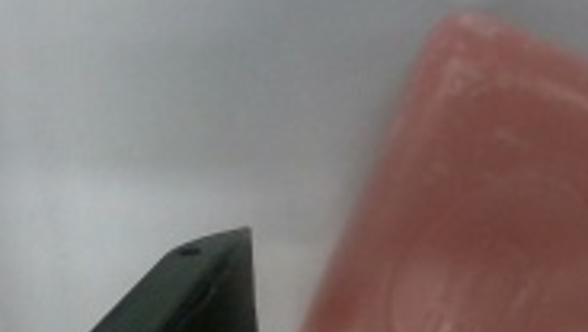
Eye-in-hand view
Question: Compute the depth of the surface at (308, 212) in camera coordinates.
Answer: about 13.9 cm

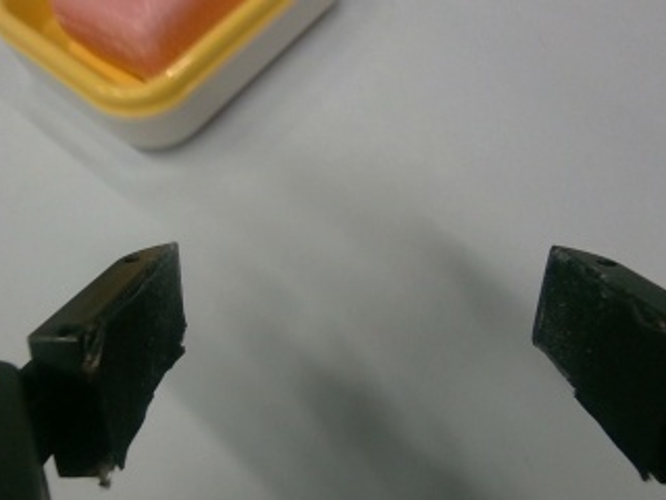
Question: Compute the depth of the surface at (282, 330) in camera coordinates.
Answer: about 15.7 cm

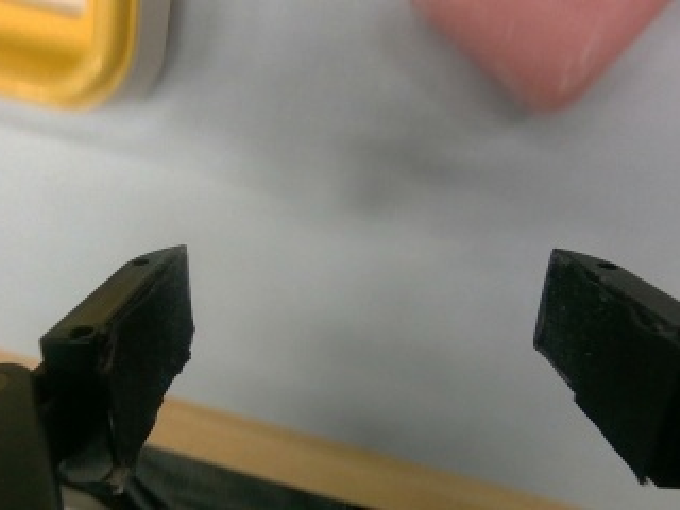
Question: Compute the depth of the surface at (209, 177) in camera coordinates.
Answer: about 15.9 cm

